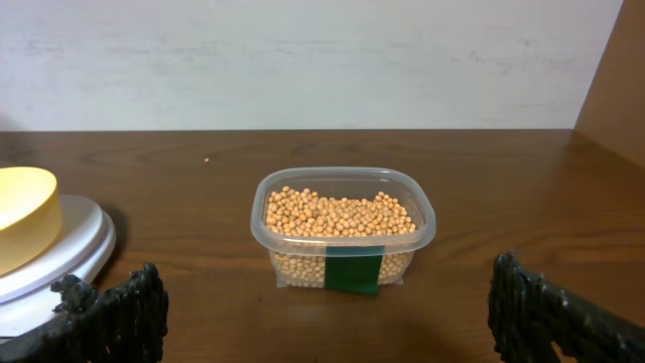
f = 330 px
To slide the pale yellow bowl at [30, 206] away from the centre of the photo, which side of it should I push, left or right? Return JSON.
=> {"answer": "right"}
Pushing it toward the image centre, which direction does the pale yellow bowl at [30, 206] go: left or right? Return JSON.
=> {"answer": "right"}
